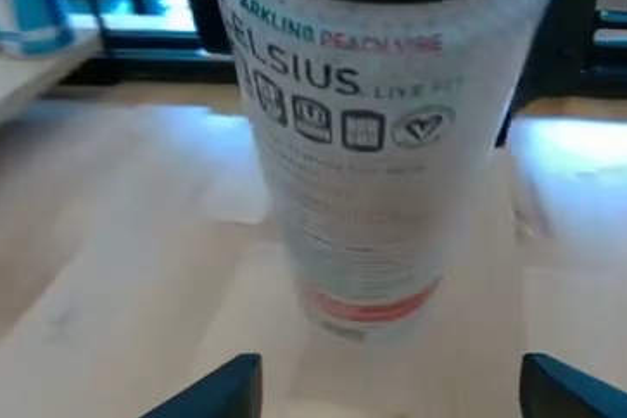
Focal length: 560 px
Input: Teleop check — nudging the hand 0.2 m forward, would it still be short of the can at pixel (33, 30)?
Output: yes
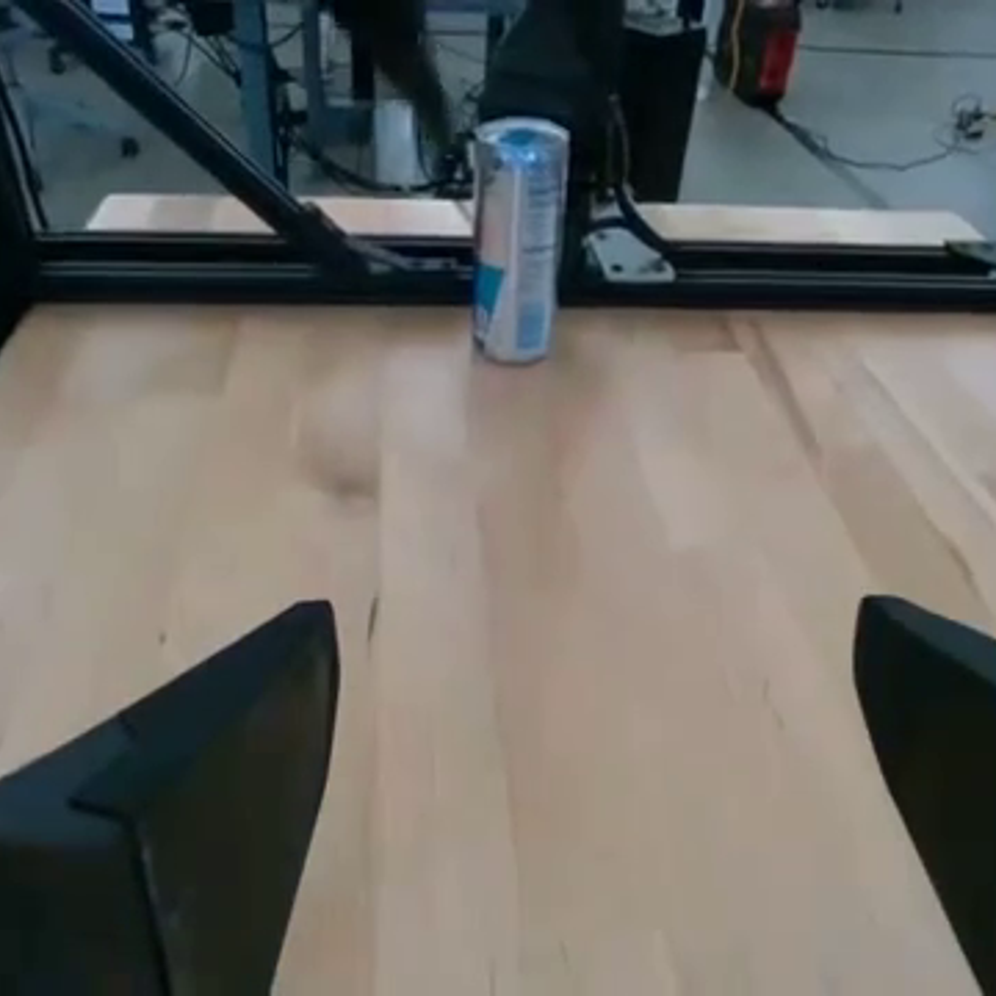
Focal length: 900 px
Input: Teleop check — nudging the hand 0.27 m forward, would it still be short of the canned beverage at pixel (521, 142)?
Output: yes
